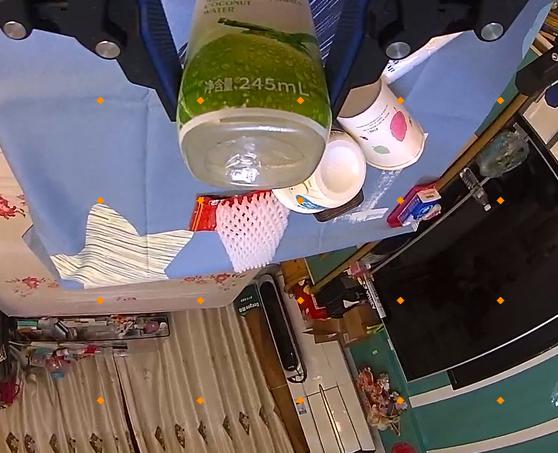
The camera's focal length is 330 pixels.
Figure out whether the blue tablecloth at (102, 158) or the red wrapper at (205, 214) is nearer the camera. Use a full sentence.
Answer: When the red wrapper at (205, 214) and the blue tablecloth at (102, 158) are compared by distance to the camera, the closer is the blue tablecloth.
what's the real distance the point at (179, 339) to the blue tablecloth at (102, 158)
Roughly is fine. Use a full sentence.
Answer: The actual distance between the point at (179, 339) and the blue tablecloth at (102, 158) is close to 2.7 m.
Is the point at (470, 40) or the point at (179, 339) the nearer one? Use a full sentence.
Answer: Looking at the point at (470, 40) and the point at (179, 339), the camera sits closer to the point at (470, 40).
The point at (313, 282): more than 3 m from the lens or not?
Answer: nope
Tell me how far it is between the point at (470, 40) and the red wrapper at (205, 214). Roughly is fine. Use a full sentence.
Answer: The direct distance between the point at (470, 40) and the red wrapper at (205, 214) works out to 0.4 m.
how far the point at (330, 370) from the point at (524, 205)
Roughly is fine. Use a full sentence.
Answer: distance from the point at (330, 370) to the point at (524, 205) is roughly 1.9 m
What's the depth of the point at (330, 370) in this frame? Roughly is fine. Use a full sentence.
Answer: The point at (330, 370) is at a depth of 2.5 m.
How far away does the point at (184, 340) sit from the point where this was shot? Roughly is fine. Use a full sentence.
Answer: The camera depth at the point at (184, 340) is 2.7 m.
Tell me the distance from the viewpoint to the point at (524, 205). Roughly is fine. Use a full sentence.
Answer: The camera sees the point at (524, 205) at a depth of 1.3 m.
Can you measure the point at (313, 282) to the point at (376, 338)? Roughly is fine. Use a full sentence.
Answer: The actual distance between the point at (313, 282) and the point at (376, 338) is close to 0.7 m.
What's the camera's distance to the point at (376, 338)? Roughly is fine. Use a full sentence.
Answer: The point at (376, 338) lies at roughly 2.5 m from the camera.
